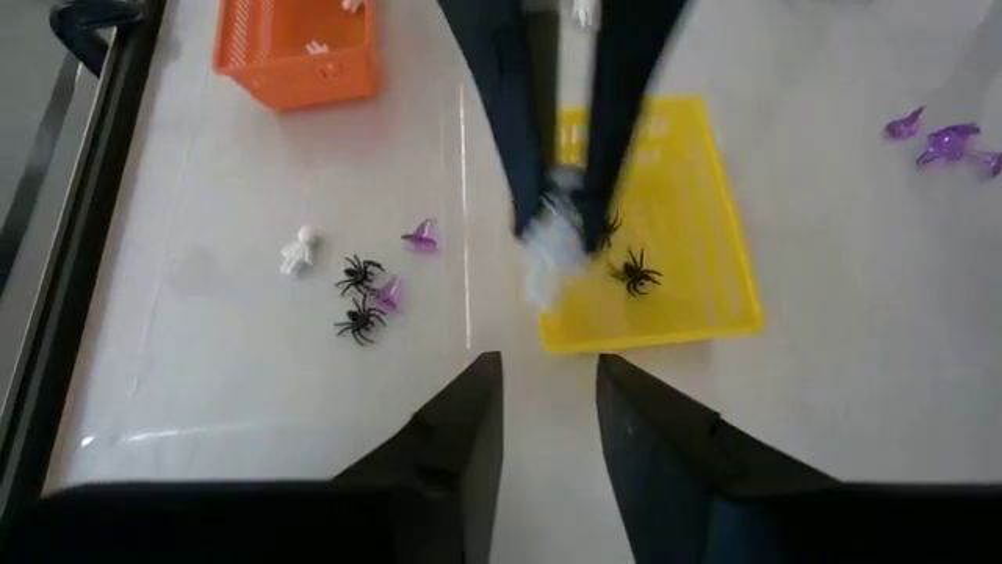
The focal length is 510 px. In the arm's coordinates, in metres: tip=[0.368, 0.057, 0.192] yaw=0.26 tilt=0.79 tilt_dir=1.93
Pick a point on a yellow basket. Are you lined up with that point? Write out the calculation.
Yellow basket: pixel (677, 210)
Spot straight below the gripper: (557, 465)
Offset right in the picture ≈ 0.085 m
Offset up in the picture ≈ 0.157 m
Picture right, in the arm's axes = (cos(yaw), sin(yaw)) = (cos(0.26), sin(0.26)) = (0.966, 0.257)
Picture up, in the arm's axes = (-sin(yaw), cos(yaw)) = (-0.257, 0.966)
Move = offset right * picture right + offset up * picture up = 0.085 * (0.966, 0.257) + 0.157 * (-0.257, 0.966) = (0.042, 0.174) m
New position = tip + move = (0.368, 0.057) + (0.042, 0.174) = (0.410, 0.231) m
Length of the move = sqrt(0.042^2 + 0.174^2) = 0.179 m
Lined up (within 0.02 m)? 0.179 >= 0.02, so no
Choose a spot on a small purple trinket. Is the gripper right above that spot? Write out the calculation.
Small purple trinket: pixel (902, 127)
Spot straight below the gripper: (557, 465)
Offset right in the picture ≈ 0.250 m
Offset up in the picture ≈ 0.220 m
Picture right, in the arm's axes = (cos(yaw), sin(yaw)) = (cos(0.26), sin(0.26)) = (0.966, 0.257)
Picture up, in the arm's axes = (-sin(yaw), cos(yaw)) = (-0.257, 0.966)
Move = offset right * picture right + offset up * picture up = 0.250 * (0.966, 0.257) + 0.220 * (-0.257, 0.966) = (0.185, 0.277) m
New position = tip + move = (0.368, 0.057) + (0.185, 0.277) = (0.553, 0.334) m
Length of the move = sqrt(0.185^2 + 0.277^2) = 0.333 m
Lined up (within 0.02 m)? 0.333 >= 0.02, so no
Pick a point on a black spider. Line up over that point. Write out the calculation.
Black spider: pixel (634, 274)
Spot straight below the gripper: (557, 465)
Offset right in the picture ≈ 0.053 m
Offset up in the picture ≈ 0.113 m
Picture right, in the arm's axes = (cos(yaw), sin(yaw)) = (cos(0.26), sin(0.26)) = (0.966, 0.257)
Picture up, in the arm's axes = (-sin(yaw), cos(yaw)) = (-0.257, 0.966)
Move = offset right * picture right + offset up * picture up = 0.053 * (0.966, 0.257) + 0.113 * (-0.257, 0.966) = (0.022, 0.123) m
New position = tip + move = (0.368, 0.057) + (0.022, 0.123) = (0.390, 0.180) m
Length of the move = sqrt(0.022^2 + 0.123^2) = 0.125 m
Lined up before the move (within 0.02 m)? 0.125 >= 0.02, so no
